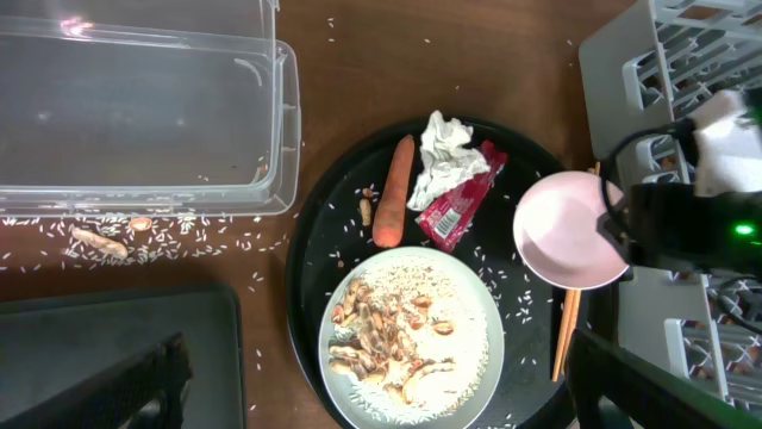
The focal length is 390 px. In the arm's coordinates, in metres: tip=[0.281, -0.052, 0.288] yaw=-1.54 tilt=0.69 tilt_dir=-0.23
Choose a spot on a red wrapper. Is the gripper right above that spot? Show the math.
Red wrapper: pixel (443, 221)
Where the gripper would land: (318, 310)
Error right in the image: about 0.128 m
Error up in the image: about 0.093 m
Image right, in the arm's axes = (cos(yaw), sin(yaw)) = (cos(-1.54), sin(-1.54)) = (0.031, -1.000)
Image up, in the arm's axes = (-sin(yaw), cos(yaw)) = (1.000, 0.031)
Move = error right * image right + error up * image up = 0.128 * (0.031, -1.000) + 0.093 * (1.000, 0.031) = (0.097, -0.125) m
New position = tip + move = (0.281, -0.052) + (0.097, -0.125) = (0.378, -0.177) m
Distance to move = sqrt(0.097^2 + (-0.125)^2) = 0.158 m
Lined up (within 0.02 m)? 0.158 >= 0.02, so no
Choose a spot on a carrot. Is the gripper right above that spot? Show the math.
Carrot: pixel (389, 213)
Where the gripper would land: (318, 310)
Error right in the image: about 0.065 m
Error up in the image: about 0.094 m
Image right, in the arm's axes = (cos(yaw), sin(yaw)) = (cos(-1.54), sin(-1.54)) = (0.031, -1.000)
Image up, in the arm's axes = (-sin(yaw), cos(yaw)) = (1.000, 0.031)
Move = error right * image right + error up * image up = 0.065 * (0.031, -1.000) + 0.094 * (1.000, 0.031) = (0.096, -0.062) m
New position = tip + move = (0.281, -0.052) + (0.096, -0.062) = (0.377, -0.114) m
Distance to move = sqrt(0.096^2 + (-0.062)^2) = 0.114 m
Lined up (within 0.02 m)? 0.114 >= 0.02, so no
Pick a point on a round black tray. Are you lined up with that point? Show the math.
Round black tray: pixel (530, 403)
Where the gripper would land: (318, 310)
Error right in the image: about 0.227 m
Error up in the image: about -0.097 m
Image right, in the arm's axes = (cos(yaw), sin(yaw)) = (cos(-1.54), sin(-1.54)) = (0.031, -1.000)
Image up, in the arm's axes = (-sin(yaw), cos(yaw)) = (1.000, 0.031)
Move = error right * image right + error up * image up = 0.227 * (0.031, -1.000) + (-0.097) * (1.000, 0.031) = (-0.090, -0.230) m
New position = tip + move = (0.281, -0.052) + (-0.090, -0.230) = (0.191, -0.282) m
Distance to move = sqrt((-0.090)^2 + (-0.230)^2) = 0.247 m
Lined up (within 0.02 m)? 0.247 >= 0.02, so no
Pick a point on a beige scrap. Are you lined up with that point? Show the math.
Beige scrap: pixel (112, 248)
Where the gripper would land: (318, 310)
Error right in the image: about -0.190 m
Error up in the image: about 0.054 m
Image right, in the arm's axes = (cos(yaw), sin(yaw)) = (cos(-1.54), sin(-1.54)) = (0.031, -1.000)
Image up, in the arm's axes = (-sin(yaw), cos(yaw)) = (1.000, 0.031)
Move = error right * image right + error up * image up = -0.190 * (0.031, -1.000) + 0.054 * (1.000, 0.031) = (0.048, 0.192) m
New position = tip + move = (0.281, -0.052) + (0.048, 0.192) = (0.329, 0.140) m
Distance to move = sqrt(0.048^2 + 0.192^2) = 0.198 m
Lined up (within 0.02 m)? 0.198 >= 0.02, so no
